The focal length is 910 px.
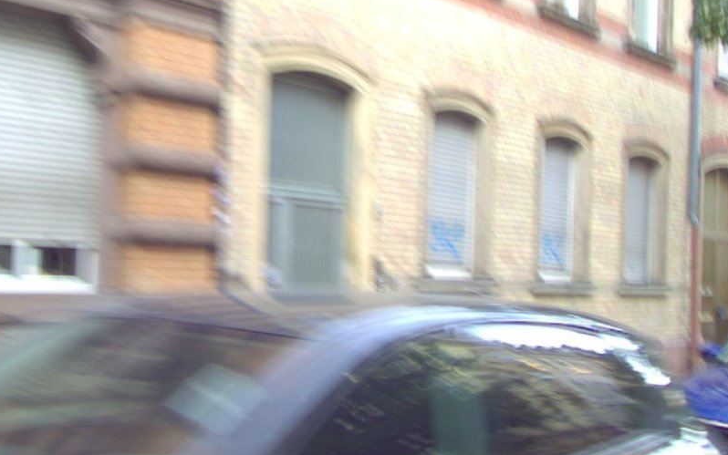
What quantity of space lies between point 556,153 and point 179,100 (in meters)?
6.60

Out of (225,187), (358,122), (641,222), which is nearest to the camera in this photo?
(225,187)

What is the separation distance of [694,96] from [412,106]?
24.0ft

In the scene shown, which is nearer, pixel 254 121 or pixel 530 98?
pixel 254 121

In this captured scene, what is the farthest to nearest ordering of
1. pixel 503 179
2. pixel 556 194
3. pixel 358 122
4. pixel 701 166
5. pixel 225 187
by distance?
1. pixel 701 166
2. pixel 556 194
3. pixel 503 179
4. pixel 358 122
5. pixel 225 187

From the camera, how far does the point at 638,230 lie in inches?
554

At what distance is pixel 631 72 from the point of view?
1393 cm

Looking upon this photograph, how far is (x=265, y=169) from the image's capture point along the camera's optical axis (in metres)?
8.56

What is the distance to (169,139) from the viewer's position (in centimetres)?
741

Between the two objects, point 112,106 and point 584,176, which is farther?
point 584,176

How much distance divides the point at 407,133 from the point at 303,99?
141 cm

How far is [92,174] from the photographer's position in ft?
24.1

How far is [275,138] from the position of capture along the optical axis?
921 cm

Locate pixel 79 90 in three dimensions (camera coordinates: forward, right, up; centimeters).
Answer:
(727, -234, 110)

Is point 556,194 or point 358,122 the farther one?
point 556,194

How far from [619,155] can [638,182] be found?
63cm

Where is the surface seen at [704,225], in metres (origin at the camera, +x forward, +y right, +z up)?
(15.86, 5.35, -0.01)

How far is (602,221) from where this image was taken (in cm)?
1326

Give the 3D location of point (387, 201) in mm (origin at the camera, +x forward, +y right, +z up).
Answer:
(9648, 202, 245)

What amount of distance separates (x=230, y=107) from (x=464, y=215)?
3.93 metres

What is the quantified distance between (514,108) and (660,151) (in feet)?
13.4

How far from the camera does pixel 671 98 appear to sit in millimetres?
14934

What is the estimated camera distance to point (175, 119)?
7.42 meters
